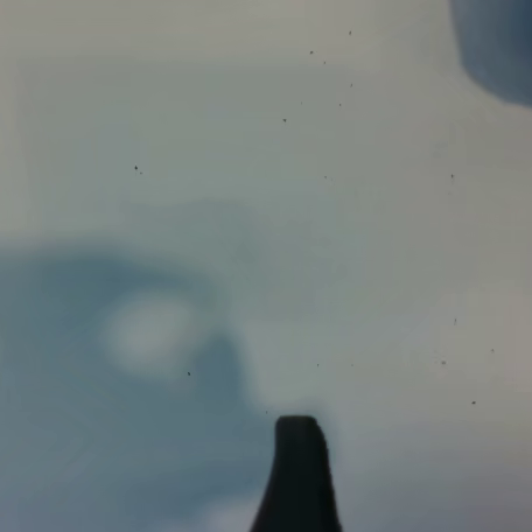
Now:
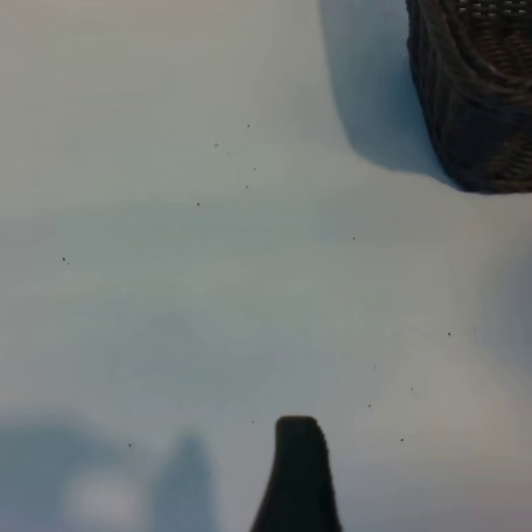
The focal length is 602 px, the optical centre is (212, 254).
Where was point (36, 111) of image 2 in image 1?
[100, 27]
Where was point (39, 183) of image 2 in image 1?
[97, 110]
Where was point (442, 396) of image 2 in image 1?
[498, 394]
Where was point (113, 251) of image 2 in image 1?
[168, 195]
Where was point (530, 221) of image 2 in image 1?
out of view
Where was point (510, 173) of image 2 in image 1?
out of view
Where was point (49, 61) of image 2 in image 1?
out of view
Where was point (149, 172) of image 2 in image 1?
[215, 110]
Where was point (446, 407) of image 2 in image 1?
[500, 407]
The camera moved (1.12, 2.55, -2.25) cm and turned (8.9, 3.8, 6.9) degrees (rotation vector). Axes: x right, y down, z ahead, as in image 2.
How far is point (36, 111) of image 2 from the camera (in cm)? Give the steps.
In image 1: (100, 27)
Lens distortion: small
With the camera's turn undone = (100, 27) rotated by (-8.9, -3.8, -6.9) degrees = (44, 143)
Parallax in y = 143 - 111 = 32 px
Pixels from centre = 143 - 254 = -111 px
Depth = (focal length · move down - pixels from centre · move ahead) / parallax = (602 · 2.55 - (-111) · (-2.25)) / 32 = (1535.1 - 249.75) / 32 = 1285.35 / 32 = 40.2 cm
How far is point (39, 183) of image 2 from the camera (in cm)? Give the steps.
In image 1: (97, 110)
Lens distortion: small
With the camera's turn undone = (97, 110) rotated by (-8.9, -3.8, -6.9) degrees = (47, 221)
Parallax in y = 221 - 183 = 38 px
Pixels from centre = 221 - 254 = -33 px
Depth = (focal length · move down - pixels from centre · move ahead) / parallax = (602 · 2.55 - (-33) · (-2.25)) / 38 = (1535.1 - 74.25) / 38 = 1460.85 / 38 = 38.4 cm
